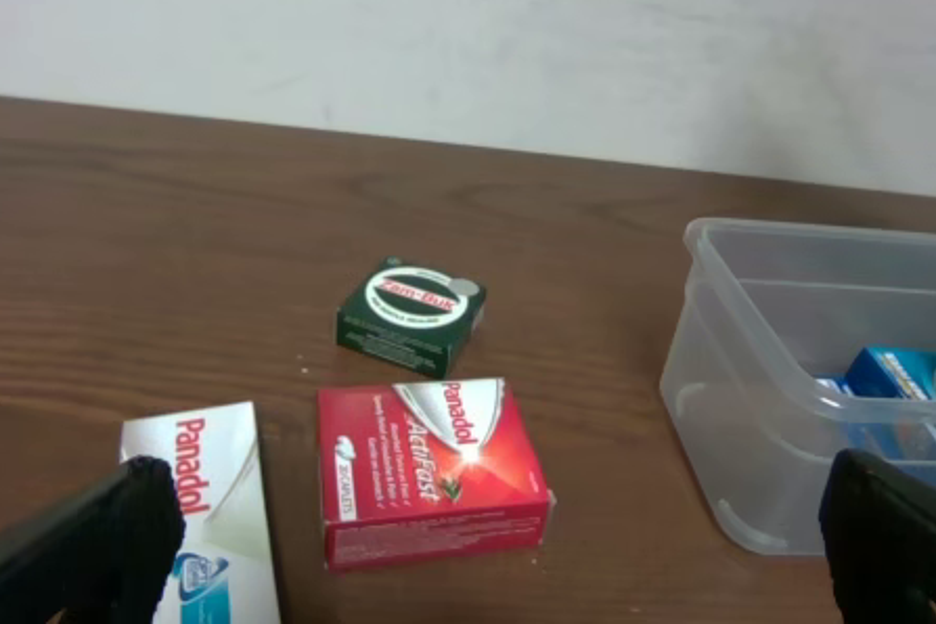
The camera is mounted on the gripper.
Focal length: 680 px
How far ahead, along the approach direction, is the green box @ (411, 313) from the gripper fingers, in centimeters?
Around 23.8 cm.
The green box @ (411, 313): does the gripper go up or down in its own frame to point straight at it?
Down.
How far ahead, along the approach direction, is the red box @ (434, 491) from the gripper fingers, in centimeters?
Around 12.3 cm.
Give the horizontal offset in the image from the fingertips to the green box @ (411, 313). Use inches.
Left 1.5 in.
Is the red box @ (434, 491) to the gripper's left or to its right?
Left.
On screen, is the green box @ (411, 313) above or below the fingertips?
Above.
